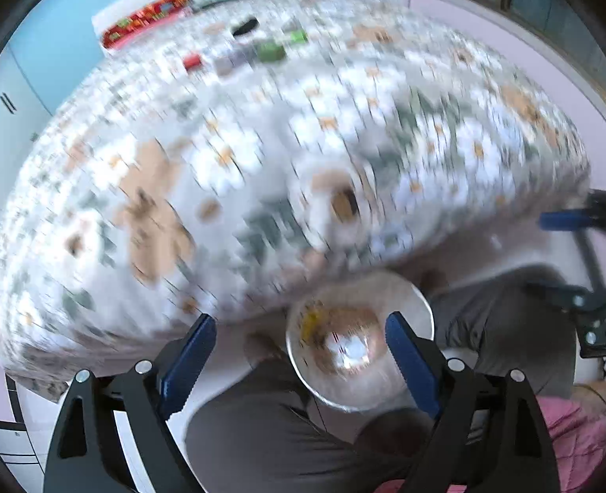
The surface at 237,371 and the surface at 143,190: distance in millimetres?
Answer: The estimated distance from the surface at 143,190 to the surface at 237,371 is 569 millimeters.
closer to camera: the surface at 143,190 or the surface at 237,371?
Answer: Comparing the surface at 143,190 and the surface at 237,371, the smaller distance from the camera belongs to the surface at 143,190.
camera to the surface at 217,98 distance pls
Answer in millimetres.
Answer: In this image, the depth of the surface at 217,98 is roughly 242 millimeters.
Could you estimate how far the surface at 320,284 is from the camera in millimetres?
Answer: The camera's distance to the surface at 320,284 comes out to 245 millimeters.
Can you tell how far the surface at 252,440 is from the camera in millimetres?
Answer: The estimated depth of the surface at 252,440 from the camera is 191 millimeters.
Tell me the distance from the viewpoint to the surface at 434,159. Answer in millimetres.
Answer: Relative to the camera, the surface at 434,159 sits at a depth of 203 millimeters.
